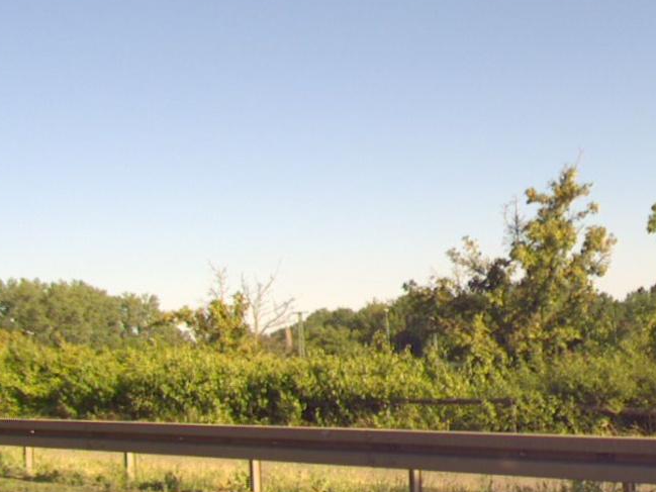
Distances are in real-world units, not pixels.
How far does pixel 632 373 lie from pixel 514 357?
3154mm

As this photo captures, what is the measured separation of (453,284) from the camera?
16134 millimetres

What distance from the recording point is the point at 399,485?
8811 mm

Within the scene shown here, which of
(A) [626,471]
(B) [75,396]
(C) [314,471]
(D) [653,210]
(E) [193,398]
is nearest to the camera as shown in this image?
(A) [626,471]

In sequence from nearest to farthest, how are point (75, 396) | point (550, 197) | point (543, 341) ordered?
point (543, 341)
point (550, 197)
point (75, 396)

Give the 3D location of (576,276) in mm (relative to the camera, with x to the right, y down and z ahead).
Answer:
(3752, 427, 14912)

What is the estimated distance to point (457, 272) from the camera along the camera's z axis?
15878mm

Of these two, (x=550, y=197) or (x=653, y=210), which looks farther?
(x=550, y=197)

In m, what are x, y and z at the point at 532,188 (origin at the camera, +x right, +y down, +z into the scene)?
(3.17, -0.88, 15.52)

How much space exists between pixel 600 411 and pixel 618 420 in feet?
0.79

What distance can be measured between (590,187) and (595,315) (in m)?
2.02

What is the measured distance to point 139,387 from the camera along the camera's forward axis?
17.6m

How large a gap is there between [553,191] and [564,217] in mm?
447

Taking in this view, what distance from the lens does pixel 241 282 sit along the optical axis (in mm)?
26182

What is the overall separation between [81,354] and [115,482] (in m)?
10.3

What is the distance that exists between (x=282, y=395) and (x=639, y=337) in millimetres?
5419

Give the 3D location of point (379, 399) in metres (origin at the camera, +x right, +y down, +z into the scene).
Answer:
(0.73, 2.06, 13.98)

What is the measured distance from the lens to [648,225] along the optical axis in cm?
1324

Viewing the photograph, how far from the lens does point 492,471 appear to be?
7.13m

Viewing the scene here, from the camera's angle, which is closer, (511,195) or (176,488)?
(176,488)

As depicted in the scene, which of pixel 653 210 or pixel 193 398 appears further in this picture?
pixel 193 398

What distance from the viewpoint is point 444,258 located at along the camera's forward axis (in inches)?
623

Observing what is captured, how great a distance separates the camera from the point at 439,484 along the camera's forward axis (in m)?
10.3
